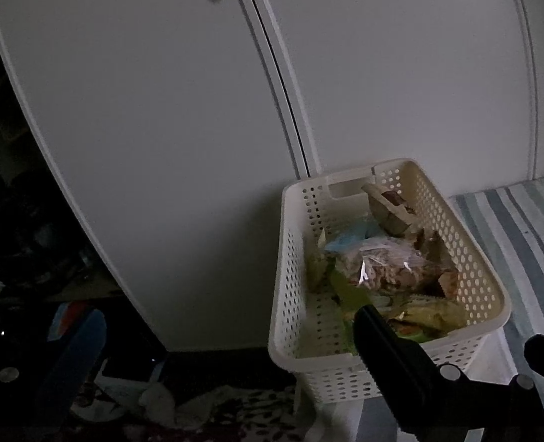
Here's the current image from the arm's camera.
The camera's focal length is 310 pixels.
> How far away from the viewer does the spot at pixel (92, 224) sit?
The depth is 570 millimetres.
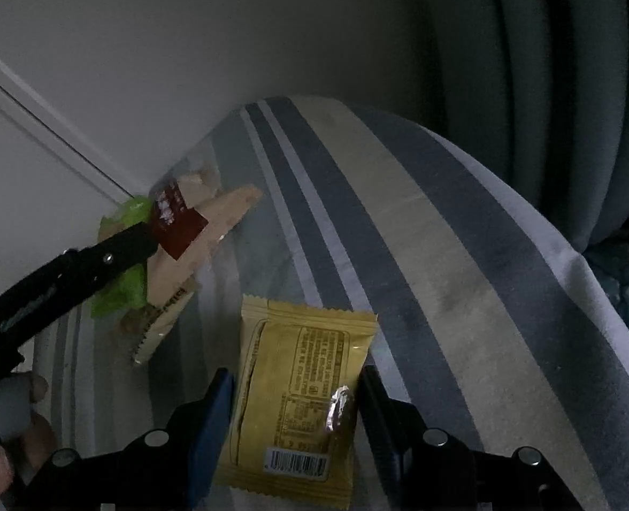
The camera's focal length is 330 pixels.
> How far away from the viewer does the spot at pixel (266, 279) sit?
The depth is 172 millimetres.
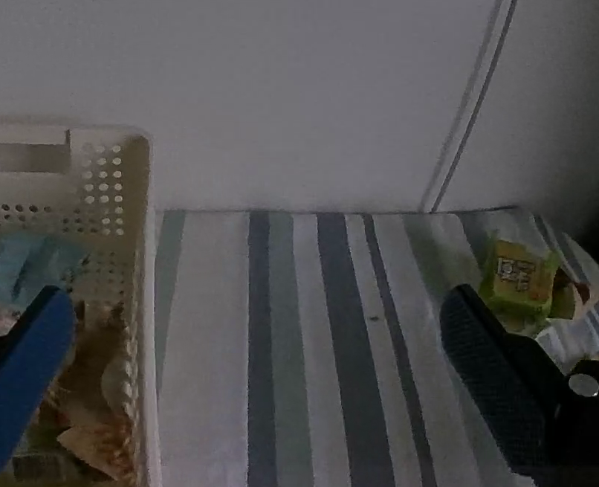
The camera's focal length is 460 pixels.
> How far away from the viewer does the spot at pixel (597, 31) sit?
The depth is 380 millimetres.
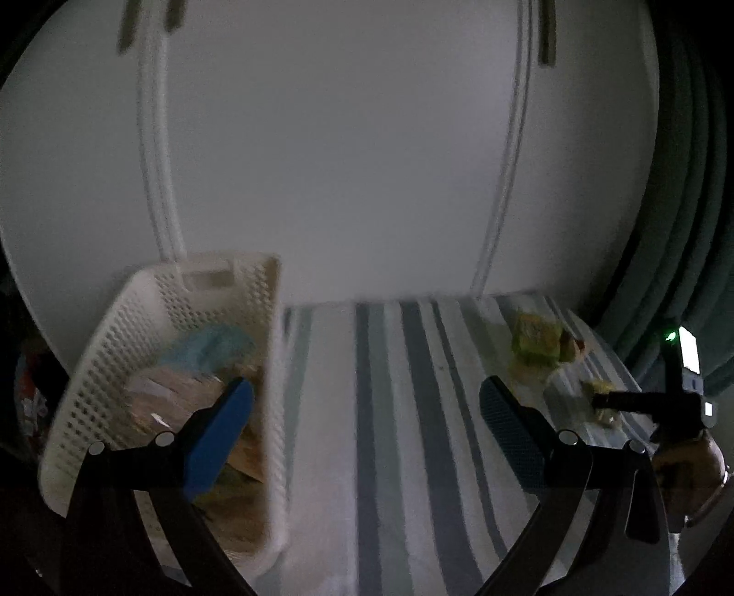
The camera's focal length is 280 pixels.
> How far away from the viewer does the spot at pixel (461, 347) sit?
The depth is 351 millimetres.
